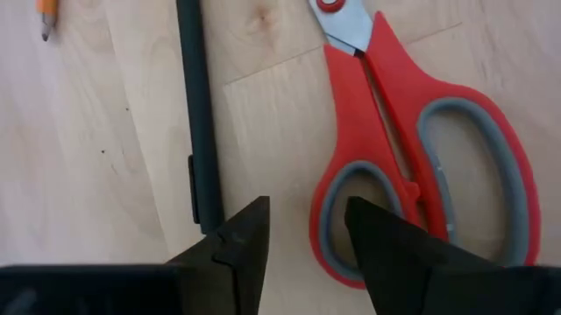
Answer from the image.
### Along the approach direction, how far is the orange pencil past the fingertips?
approx. 5.5 centimeters

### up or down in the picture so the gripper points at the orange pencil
up

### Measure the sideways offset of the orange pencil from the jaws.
left 12.3 centimeters

